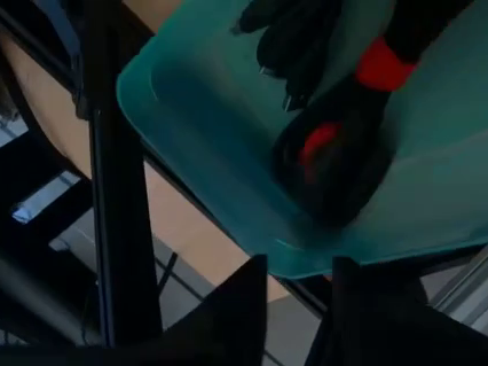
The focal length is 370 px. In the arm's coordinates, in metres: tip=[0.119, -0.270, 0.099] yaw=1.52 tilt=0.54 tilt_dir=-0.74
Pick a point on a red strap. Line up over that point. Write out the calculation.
Red strap: pixel (384, 72)
Going straight down, the gripper lands at: (372, 101)
Gap right in the image ≈ 0.003 m
Gap up in the image ≈ 0.015 m
Image right, in the arm's axes = (cos(yaw), sin(yaw)) = (cos(1.52), sin(1.52)) = (0.051, 0.999)
Image up, in the arm's axes = (-sin(yaw), cos(yaw)) = (-0.999, 0.051)
Move = gap right × image right + gap up × image up = 0.003 × (0.051, 0.999) + 0.015 × (-0.999, 0.051) = (-0.015, 0.004) m
Goal = tip + move = (0.119, -0.270) + (-0.015, 0.004) = (0.104, -0.266) m
Distance to move = √((-0.015)² + 0.004²) = 0.016 m
Lined up already (within 0.02 m)? 0.016 < 0.02, so yes
